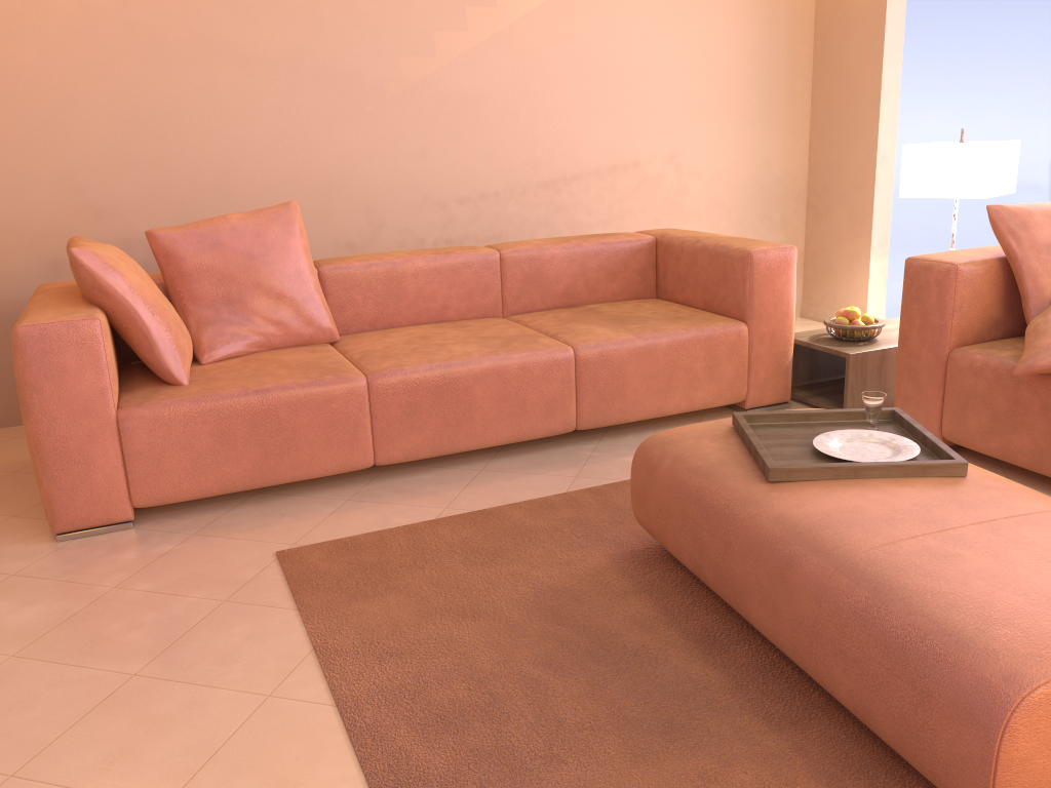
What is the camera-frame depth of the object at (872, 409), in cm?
232.5
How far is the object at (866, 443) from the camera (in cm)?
216.5
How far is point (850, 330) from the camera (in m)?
3.650
